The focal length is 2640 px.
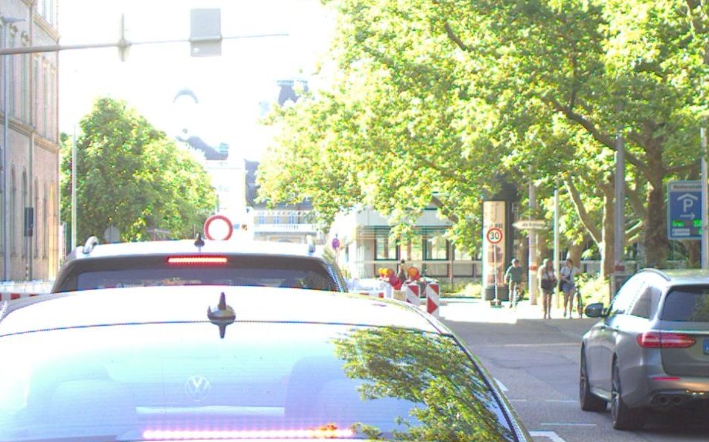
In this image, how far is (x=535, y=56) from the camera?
66.5m

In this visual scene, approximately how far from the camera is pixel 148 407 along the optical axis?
6.48m

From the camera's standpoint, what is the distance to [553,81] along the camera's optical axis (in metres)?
69.3

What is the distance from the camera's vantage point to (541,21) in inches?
2632

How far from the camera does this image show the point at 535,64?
2801 inches

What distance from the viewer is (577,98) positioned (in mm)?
75847

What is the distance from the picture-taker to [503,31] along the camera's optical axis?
68.2m

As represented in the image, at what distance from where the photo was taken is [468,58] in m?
73.0

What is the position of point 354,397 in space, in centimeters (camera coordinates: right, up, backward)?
(0, -44, -655)

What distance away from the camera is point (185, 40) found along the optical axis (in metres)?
47.9
